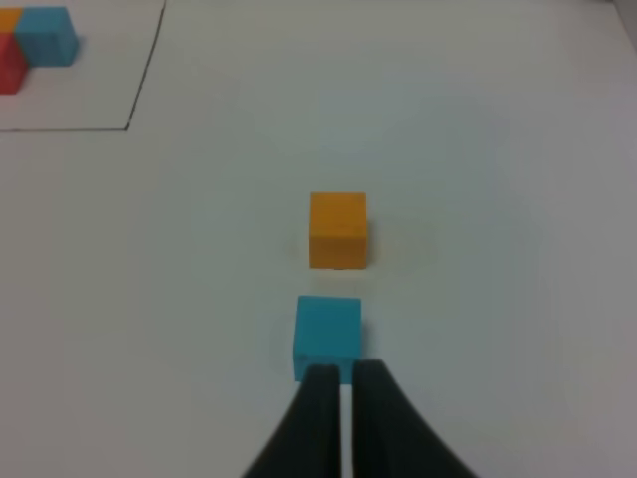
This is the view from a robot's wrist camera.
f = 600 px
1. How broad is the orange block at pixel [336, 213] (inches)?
1.5 inches.
